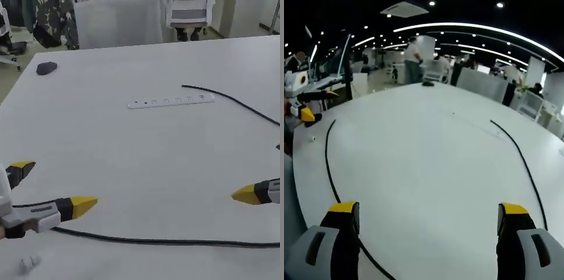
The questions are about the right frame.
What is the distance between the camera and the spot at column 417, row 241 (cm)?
14.0 centimetres

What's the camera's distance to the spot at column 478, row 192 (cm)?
21.9 centimetres

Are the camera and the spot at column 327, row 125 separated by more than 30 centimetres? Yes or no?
yes

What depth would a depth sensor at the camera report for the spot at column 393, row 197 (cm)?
20.0 centimetres

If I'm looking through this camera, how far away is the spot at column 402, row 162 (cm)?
27.1 centimetres

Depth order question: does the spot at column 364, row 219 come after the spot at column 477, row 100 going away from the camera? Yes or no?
no

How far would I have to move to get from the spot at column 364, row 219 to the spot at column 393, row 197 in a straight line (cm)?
6.9 centimetres

